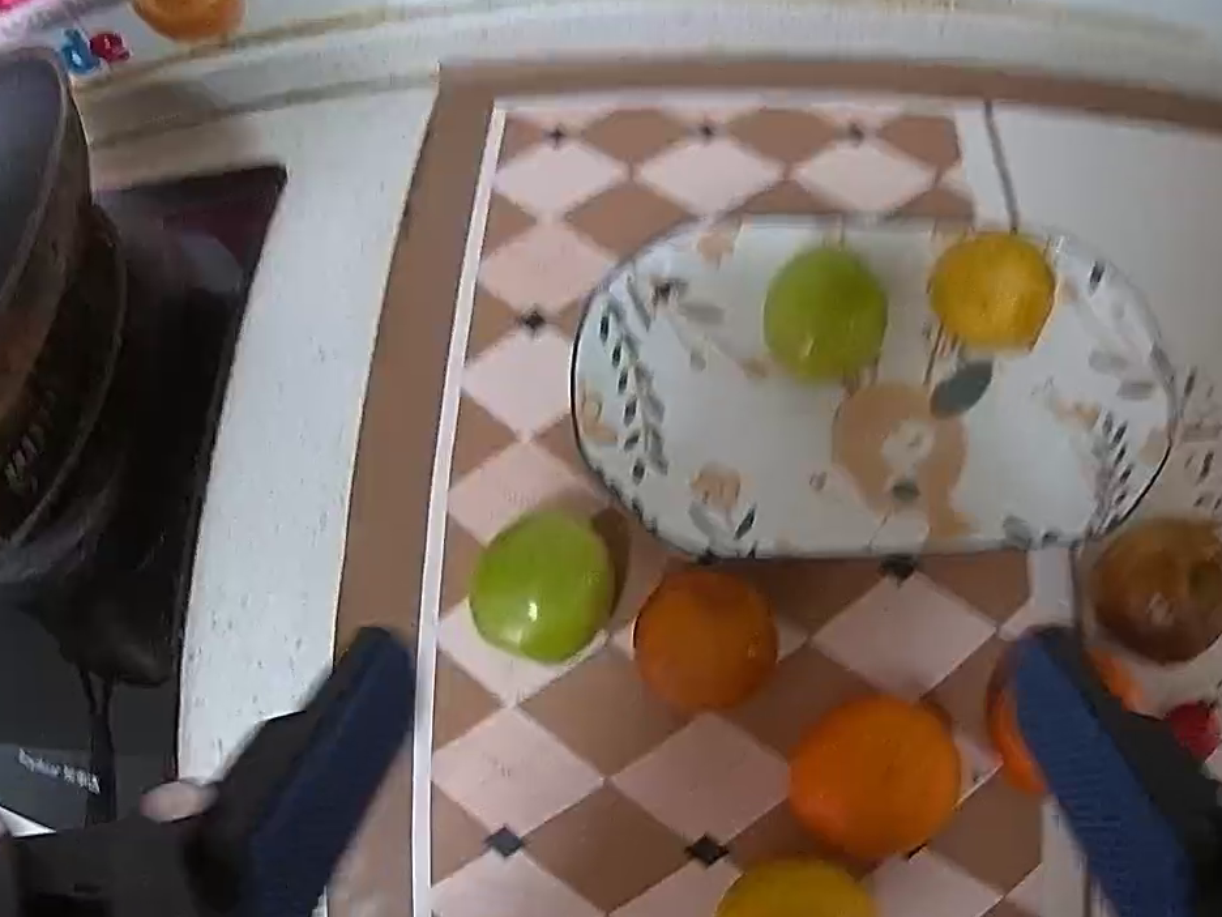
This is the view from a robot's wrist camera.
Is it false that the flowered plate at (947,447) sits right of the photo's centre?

No.

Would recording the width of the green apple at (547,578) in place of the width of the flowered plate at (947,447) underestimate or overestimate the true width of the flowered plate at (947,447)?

Underestimate.

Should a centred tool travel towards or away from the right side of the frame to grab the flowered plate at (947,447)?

Towards.

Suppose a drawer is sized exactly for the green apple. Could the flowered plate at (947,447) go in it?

No.

